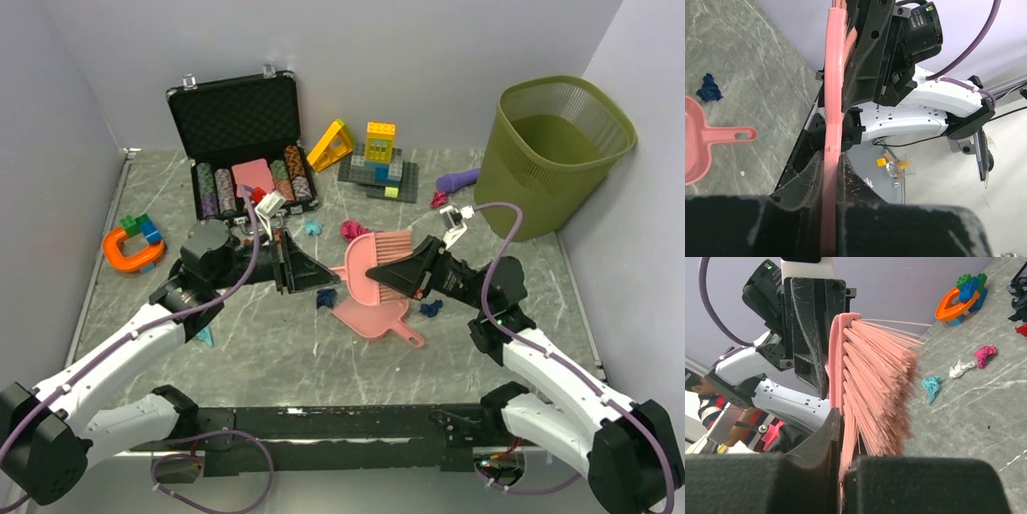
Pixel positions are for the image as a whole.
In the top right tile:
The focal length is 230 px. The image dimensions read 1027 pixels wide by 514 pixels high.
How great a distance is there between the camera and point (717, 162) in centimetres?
36.5

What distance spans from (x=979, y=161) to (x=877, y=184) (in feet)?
1.077

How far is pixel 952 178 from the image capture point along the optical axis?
123.6cm

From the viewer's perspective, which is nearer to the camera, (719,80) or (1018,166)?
(719,80)

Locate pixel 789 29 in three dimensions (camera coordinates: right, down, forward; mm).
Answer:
(-198, -295, 679)

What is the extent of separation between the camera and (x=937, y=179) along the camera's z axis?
4.114ft

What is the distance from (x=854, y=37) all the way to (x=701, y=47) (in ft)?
1.197

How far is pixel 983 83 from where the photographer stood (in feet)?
2.448

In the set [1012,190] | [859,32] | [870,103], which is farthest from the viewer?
[1012,190]

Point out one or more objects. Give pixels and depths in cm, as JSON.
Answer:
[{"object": "table", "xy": [751, 64], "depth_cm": 51.1}, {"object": "dark blue scrap", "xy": [709, 88], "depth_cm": 38.1}, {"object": "brush", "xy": [832, 96], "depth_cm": 13.6}]

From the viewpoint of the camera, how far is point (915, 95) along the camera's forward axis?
0.402 metres

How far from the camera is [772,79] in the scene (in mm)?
551

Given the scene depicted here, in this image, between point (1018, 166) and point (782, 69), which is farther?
point (1018, 166)

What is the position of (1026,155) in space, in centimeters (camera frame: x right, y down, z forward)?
(77.3, 12.0, 108.0)

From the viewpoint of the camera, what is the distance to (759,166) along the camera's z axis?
0.434 meters

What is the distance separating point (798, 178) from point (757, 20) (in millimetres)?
617

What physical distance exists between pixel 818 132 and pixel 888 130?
0.172 meters

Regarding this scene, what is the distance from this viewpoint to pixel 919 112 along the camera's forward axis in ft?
1.702
